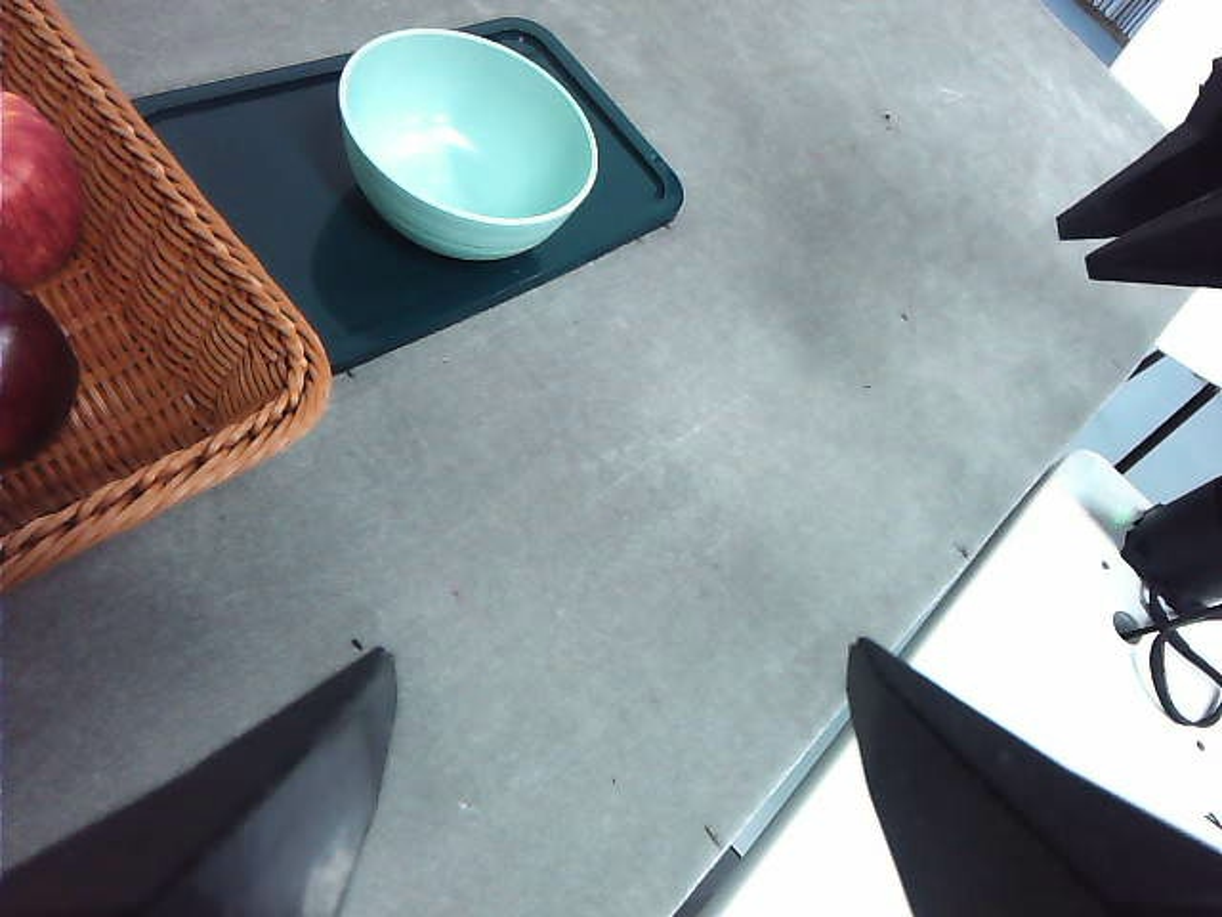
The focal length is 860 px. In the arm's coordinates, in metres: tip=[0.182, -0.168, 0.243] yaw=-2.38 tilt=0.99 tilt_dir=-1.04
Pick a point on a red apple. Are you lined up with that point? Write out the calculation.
Red apple: at (41, 176)
Going straight down, the gripper lands at: (419, 895)
Error right in the image ≈ -0.166 m
Error up in the image ≈ 0.203 m
Image right, in the arm's axes = (cos(yaw), sin(yaw)) = (cos(-2.38), sin(-2.38)) = (-0.724, -0.690)
Image up, in the arm's axes = (-sin(yaw), cos(yaw)) = (0.690, -0.724)
Move = error right × image right + error up × image up = -0.166 × (-0.724, -0.690) + 0.203 × (0.690, -0.724) = (0.260, -0.032) m
New position = tip + move = (0.182, -0.168) + (0.260, -0.032) = (0.442, -0.200) m
Distance to move = √(0.260² + (-0.032)²) = 0.262 m
Lined up (within 0.02 m)? 0.262 ≥ 0.02, so no
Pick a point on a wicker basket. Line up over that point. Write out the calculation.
Wicker basket: at (205, 373)
Going straight down, the gripper lands at: (419, 895)
Error right in the image ≈ -0.109 m
Error up in the image ≈ 0.172 m
Image right, in the arm's axes = (cos(yaw), sin(yaw)) = (cos(-2.38), sin(-2.38)) = (-0.724, -0.690)
Image up, in the arm's axes = (-sin(yaw), cos(yaw)) = (0.690, -0.724)
Move = error right × image right + error up × image up = -0.109 × (-0.724, -0.690) + 0.172 × (0.690, -0.724) = (0.198, -0.049) m
New position = tip + move = (0.182, -0.168) + (0.198, -0.049) = (0.380, -0.217) m
Distance to move = √(0.198² + (-0.049)²) = 0.204 m
Lined up before the move (within 0.02 m)? 0.204 ≥ 0.02, so no
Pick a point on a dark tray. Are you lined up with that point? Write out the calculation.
Dark tray: at (256, 142)
Going straight down, the gripper lands at: (419, 895)
Error right in the image ≈ -0.124 m
Error up in the image ≈ 0.322 m
Image right, in the arm's axes = (cos(yaw), sin(yaw)) = (cos(-2.38), sin(-2.38)) = (-0.724, -0.690)
Image up, in the arm's axes = (-sin(yaw), cos(yaw)) = (0.690, -0.724)
Move = error right × image right + error up × image up = -0.124 × (-0.724, -0.690) + 0.322 × (0.690, -0.724) = (0.312, -0.148) m
New position = tip + move = (0.182, -0.168) + (0.312, -0.148) = (0.494, -0.316) m
Distance to move = √(0.312² + (-0.148)²) = 0.345 m
Lined up (within 0.02 m)? 0.345 ≥ 0.02, so no
